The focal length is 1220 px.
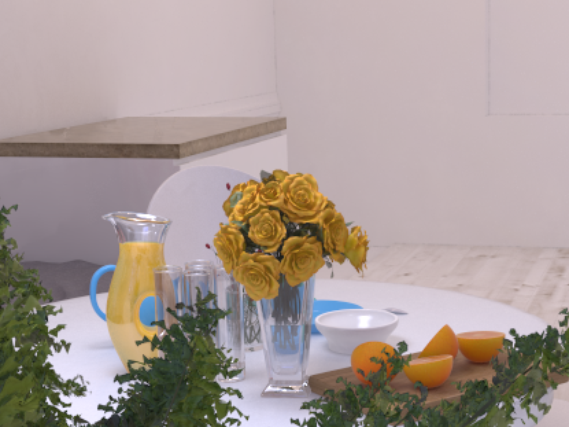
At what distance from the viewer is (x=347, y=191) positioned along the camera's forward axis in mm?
6678

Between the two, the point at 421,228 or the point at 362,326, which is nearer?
the point at 362,326

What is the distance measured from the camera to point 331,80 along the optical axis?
6612mm

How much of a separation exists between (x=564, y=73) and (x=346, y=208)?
1.38 metres

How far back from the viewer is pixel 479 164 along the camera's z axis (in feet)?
21.1

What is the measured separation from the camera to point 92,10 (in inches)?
183

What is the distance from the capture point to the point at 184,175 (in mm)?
3055

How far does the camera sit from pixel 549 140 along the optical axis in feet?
20.6

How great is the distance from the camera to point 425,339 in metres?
2.16

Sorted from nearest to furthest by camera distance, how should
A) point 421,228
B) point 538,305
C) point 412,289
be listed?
point 412,289
point 538,305
point 421,228

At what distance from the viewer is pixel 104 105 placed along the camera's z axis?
4765 millimetres

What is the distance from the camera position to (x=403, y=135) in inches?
257

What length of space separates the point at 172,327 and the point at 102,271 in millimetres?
1661

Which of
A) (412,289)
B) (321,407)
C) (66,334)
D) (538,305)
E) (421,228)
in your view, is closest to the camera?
(321,407)

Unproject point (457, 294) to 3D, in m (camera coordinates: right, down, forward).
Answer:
(0.36, 0.17, 2.51)

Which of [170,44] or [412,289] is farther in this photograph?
[170,44]

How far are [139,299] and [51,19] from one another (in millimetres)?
2604

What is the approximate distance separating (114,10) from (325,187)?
218 cm

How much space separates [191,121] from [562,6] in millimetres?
2628

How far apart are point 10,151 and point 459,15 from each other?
3.16 metres

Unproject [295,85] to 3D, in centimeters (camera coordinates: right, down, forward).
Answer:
(6, -70, 668)

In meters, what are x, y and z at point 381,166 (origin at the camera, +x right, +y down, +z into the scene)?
(0.53, -0.25, 6.59)

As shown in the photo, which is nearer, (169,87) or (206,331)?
(206,331)
